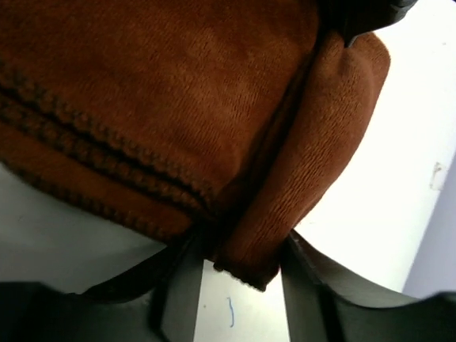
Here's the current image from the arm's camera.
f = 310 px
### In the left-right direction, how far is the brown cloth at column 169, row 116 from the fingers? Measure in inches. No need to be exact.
Left 1 in

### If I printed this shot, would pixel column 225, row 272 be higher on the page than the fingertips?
No

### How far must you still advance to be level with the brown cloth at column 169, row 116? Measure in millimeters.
Around 14 mm

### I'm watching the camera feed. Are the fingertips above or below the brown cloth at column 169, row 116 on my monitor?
Below

